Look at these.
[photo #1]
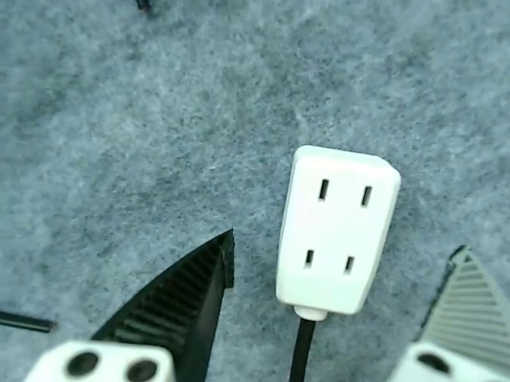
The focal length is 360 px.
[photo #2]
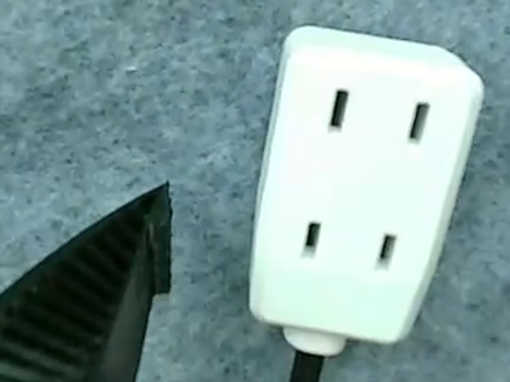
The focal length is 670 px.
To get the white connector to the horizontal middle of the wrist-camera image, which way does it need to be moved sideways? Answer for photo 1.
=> left
